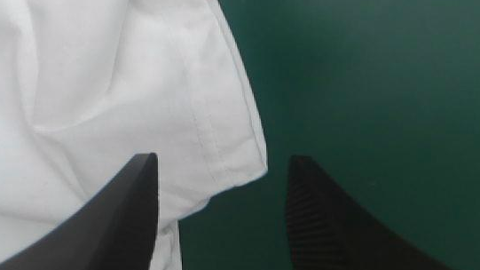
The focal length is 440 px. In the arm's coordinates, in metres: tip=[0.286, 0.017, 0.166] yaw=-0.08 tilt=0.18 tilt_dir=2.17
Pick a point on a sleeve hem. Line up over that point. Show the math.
Sleeve hem: pixel (227, 108)
Where the gripper would land: (237, 116)
Error right in the picture ≈ -0.004 m
Error up in the picture ≈ 0.003 m
Picture right, in the arm's axes = (cos(yaw), sin(yaw)) = (cos(-0.08), sin(-0.08)) = (0.997, -0.080)
Picture up, in the arm's axes = (-sin(yaw), cos(yaw)) = (0.080, 0.997)
Move = error right × picture right + error up × picture up = -0.004 × (0.997, -0.080) + 0.003 × (0.080, 0.997) = (-0.004, 0.003) m
Target = tip + move = (0.286, 0.017) + (-0.004, 0.003) = (0.282, 0.020) m
Length of the move = √((-0.004)² + 0.003²) = 0.005 m
Lined up already (within 0.02 m)? 0.005 < 0.02, so yes
